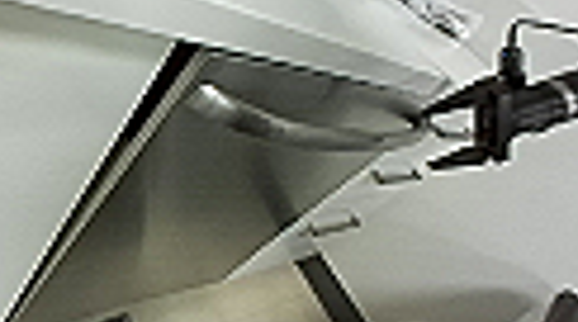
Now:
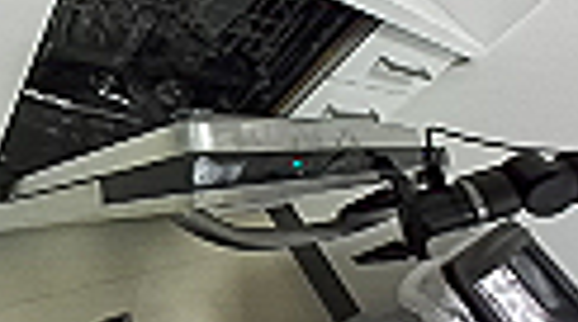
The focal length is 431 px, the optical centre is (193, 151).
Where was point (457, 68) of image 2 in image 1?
hidden
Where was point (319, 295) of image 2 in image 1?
[331, 318]
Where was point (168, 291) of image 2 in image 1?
[180, 319]
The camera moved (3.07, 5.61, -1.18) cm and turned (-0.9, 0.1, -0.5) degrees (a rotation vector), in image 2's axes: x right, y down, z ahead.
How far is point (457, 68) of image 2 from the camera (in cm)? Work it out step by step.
In image 1: hidden, so can't triangulate
Estimated depth: about 127.3 cm
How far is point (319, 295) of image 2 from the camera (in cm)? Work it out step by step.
In image 1: (331, 318)
Lens distortion: small
Corrected for the turn = (331, 318) rotated by (0.9, -0.1, 0.5) degrees = (328, 311)
Disparity in y = 311 - 295 = 16 px
Pixels from centre = 311 - 151 = 160 px
Depth = (focal length * move down - pixels from centre * move ahead) / disparity = (431 * 5.61 - 160 * (-1.18)) / 16 = (2417.91 - (-188.8)) / 16 = 2606.71 / 16 = 162.9 cm
